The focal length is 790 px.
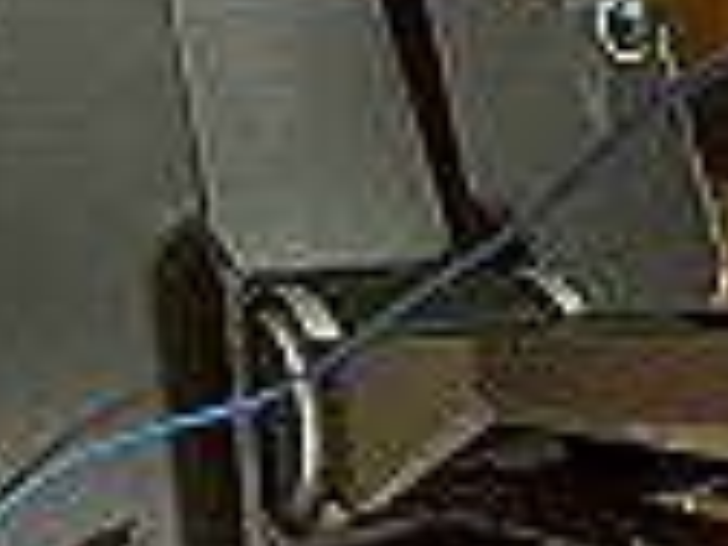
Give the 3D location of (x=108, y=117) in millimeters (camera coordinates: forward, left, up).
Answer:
(433, 147, 89)

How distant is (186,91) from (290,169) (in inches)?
3.64

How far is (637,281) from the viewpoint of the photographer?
621 millimetres

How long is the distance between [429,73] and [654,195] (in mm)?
211

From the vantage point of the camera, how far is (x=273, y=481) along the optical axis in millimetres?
387

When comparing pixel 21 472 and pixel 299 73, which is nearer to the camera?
pixel 21 472

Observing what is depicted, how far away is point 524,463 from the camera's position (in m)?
0.355

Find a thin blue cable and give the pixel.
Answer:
(559,195)

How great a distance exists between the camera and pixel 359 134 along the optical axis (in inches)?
21.79

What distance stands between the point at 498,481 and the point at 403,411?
0.050 m

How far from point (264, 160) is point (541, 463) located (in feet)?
0.852

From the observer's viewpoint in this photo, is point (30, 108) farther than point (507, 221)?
No

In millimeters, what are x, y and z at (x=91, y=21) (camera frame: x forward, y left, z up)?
(438, 160, 148)

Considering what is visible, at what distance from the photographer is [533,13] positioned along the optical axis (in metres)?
0.618

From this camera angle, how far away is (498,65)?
0.590 m

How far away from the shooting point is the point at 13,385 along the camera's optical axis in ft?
1.267

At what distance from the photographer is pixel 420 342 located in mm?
327

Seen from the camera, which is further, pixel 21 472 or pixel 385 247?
pixel 385 247
